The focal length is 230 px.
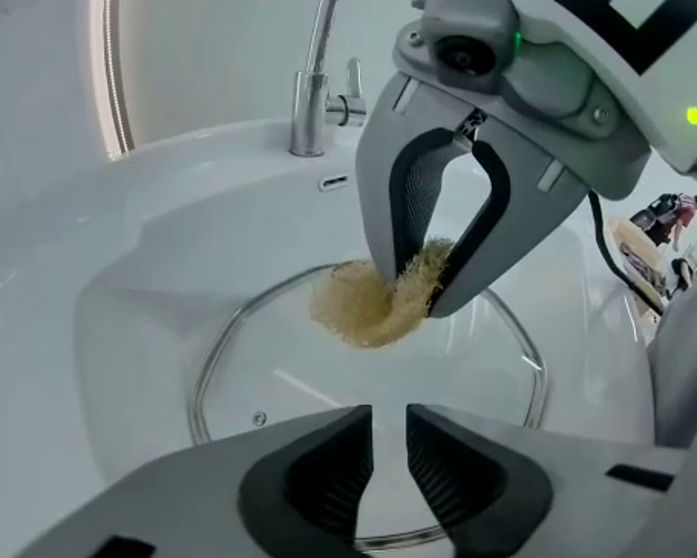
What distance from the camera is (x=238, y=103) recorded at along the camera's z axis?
0.353m

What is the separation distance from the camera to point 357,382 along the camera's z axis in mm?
229

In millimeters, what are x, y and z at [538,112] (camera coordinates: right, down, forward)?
(78, -75, 67)

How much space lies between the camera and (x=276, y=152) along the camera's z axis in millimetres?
298

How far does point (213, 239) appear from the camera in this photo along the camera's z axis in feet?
0.747

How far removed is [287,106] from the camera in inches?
16.08

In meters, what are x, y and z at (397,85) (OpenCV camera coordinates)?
(0.022, -0.103, 0.100)

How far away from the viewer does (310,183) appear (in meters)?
0.282

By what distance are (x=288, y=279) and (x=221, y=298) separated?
0.297 ft

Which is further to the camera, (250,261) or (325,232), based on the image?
(325,232)

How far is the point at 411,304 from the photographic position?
11.7 cm

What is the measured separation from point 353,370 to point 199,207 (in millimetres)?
228

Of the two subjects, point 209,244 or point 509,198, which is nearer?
point 509,198

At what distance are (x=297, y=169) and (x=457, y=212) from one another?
0.340 metres

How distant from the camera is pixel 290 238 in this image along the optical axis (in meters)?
0.293

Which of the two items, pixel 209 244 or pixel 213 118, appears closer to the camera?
pixel 209 244

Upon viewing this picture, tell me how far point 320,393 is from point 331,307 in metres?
0.138

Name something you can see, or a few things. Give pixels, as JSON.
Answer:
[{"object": "white sink", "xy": [35, 350]}]
